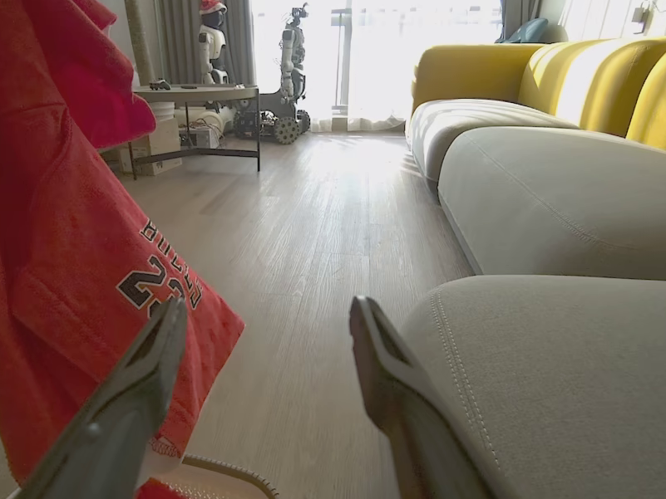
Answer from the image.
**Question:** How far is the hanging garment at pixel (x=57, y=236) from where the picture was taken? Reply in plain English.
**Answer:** 7.0 in or so.

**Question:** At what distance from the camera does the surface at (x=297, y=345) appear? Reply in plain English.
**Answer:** Approximately 37.0 in.

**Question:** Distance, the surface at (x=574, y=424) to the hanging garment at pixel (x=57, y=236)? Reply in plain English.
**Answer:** Somewhere around 14.1 in.

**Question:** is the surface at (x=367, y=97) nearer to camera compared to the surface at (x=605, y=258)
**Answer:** no

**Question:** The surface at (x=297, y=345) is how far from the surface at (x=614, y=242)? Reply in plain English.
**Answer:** ~23.8 in

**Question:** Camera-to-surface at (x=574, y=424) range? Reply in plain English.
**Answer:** Estimated at 12.7 in.

